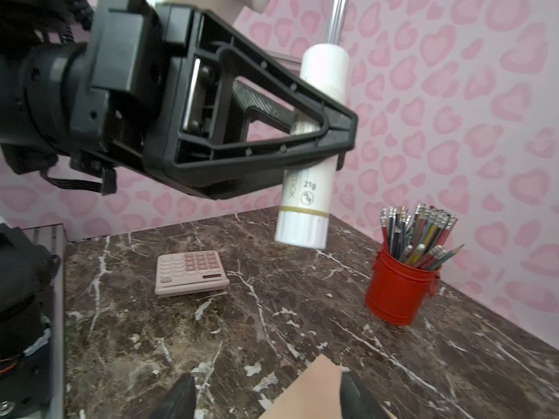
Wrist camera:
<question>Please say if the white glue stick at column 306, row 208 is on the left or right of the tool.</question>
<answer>right</answer>
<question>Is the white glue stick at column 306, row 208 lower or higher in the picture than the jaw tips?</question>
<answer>higher</answer>
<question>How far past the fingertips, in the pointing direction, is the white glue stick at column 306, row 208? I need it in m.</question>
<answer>0.043</answer>
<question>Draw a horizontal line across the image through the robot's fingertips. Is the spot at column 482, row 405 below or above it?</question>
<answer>below</answer>
